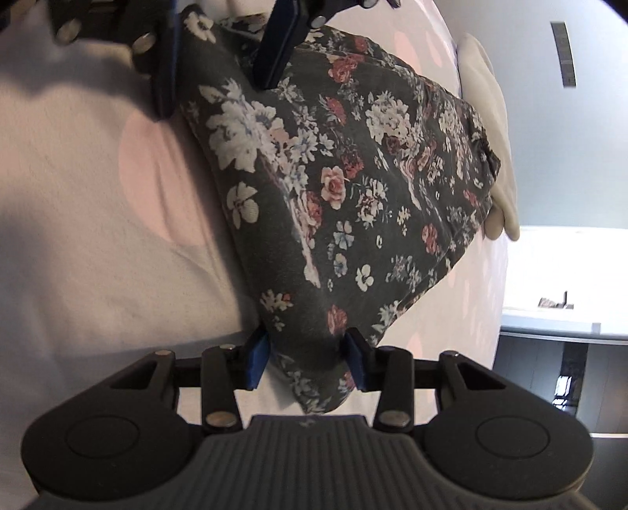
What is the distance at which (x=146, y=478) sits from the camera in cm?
3.5

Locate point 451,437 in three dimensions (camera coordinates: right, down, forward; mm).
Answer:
(29, 36, 48)

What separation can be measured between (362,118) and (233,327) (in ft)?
0.50

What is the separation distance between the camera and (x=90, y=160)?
78 mm

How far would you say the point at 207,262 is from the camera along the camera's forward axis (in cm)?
12.1

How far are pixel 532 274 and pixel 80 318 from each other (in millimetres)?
2815

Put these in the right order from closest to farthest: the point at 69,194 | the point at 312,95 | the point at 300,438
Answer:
1. the point at 300,438
2. the point at 69,194
3. the point at 312,95

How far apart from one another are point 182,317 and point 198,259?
0.03 metres

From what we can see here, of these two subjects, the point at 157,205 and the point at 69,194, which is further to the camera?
the point at 157,205

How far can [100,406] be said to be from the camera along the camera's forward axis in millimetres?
51

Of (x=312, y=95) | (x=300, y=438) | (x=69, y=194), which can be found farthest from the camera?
(x=312, y=95)

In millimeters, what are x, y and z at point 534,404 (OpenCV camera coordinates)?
(56, 35, 51)

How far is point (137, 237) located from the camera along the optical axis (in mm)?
98

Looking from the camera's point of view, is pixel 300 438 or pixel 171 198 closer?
pixel 300 438

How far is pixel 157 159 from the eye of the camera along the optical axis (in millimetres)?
100

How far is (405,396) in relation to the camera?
0.217 ft

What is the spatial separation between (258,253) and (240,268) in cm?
1.8

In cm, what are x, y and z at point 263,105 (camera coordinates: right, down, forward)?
(-2.2, -7.7, 12.7)

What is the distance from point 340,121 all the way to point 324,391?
15.7cm

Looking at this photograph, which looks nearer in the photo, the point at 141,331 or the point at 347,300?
the point at 141,331

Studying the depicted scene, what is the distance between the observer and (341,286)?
0.544 feet

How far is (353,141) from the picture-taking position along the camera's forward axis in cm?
16.7

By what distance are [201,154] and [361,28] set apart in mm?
222
